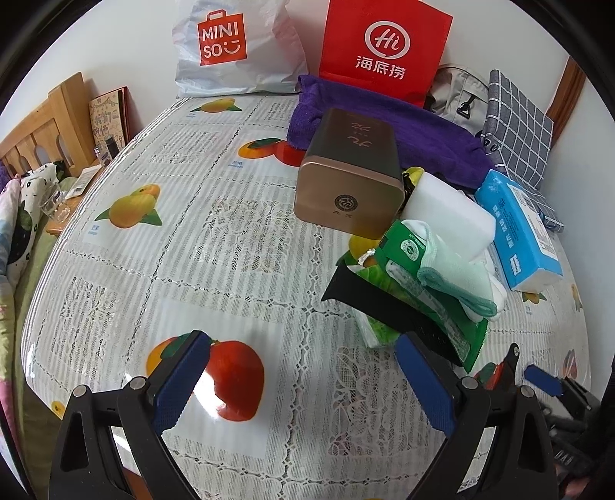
Operator: Checking: how far is point (263,161) from my camera right now?
Robot: 0.242 metres
Operator: Checking: how far is point (345,358) from my camera right now?
Robot: 0.150 metres
Operator: I need to know: is point (320,208) nearer the camera than point (267,107) is?
Robot: Yep
Operator: Measure how far point (498,334) and point (267,107) are from each other.
Robot: 0.441 metres
Operator: distance camera point (378,196)
Robot: 0.164 metres
Operator: Give the 3D distance separating point (320,208) and point (326,238).
Robot: 0.026 metres
Operator: What is the distance between point (263,161) and point (378,196), measured point to point?
Robot: 0.143 metres
Operator: How far into the scene is point (326,238), counting from the camera?
Robot: 0.200 metres
